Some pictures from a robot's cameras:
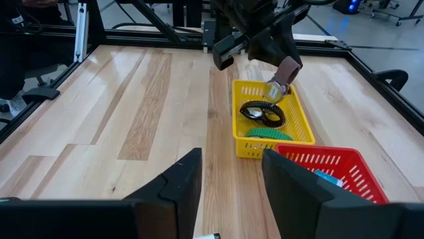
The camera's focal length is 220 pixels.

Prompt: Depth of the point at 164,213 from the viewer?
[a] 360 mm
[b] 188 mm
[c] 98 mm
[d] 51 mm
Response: d

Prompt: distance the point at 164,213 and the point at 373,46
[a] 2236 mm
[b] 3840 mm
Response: b

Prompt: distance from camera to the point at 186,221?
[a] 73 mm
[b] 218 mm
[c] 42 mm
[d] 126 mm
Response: a

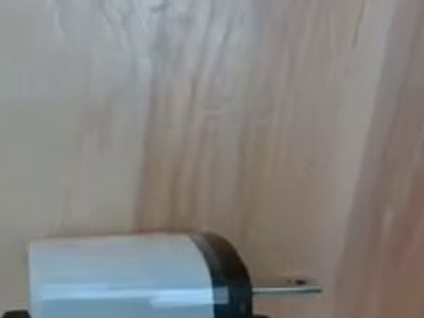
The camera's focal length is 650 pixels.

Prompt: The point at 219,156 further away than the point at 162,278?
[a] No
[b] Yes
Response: b

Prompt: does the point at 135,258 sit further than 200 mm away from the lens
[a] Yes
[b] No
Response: b

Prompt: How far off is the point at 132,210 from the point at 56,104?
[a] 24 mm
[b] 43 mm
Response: a

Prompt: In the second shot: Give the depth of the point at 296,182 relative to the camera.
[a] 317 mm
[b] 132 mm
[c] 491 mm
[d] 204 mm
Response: b

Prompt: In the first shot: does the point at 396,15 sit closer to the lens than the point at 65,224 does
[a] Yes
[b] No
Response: b

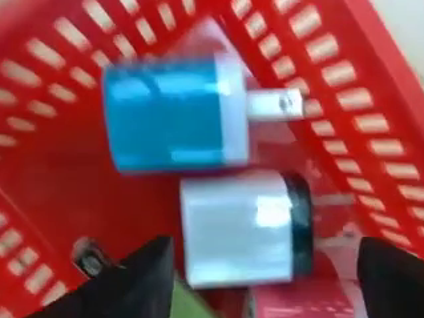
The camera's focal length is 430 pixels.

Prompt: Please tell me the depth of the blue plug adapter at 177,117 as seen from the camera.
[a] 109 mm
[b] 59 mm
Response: a

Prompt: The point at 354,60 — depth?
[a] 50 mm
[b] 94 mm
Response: b

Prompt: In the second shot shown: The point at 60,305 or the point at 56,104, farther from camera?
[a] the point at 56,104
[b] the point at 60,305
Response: a

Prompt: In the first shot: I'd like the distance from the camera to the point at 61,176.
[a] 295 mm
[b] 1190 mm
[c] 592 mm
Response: a

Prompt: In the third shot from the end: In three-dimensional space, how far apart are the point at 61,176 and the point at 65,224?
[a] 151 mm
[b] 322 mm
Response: b

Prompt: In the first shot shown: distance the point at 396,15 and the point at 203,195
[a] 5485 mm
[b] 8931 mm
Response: a

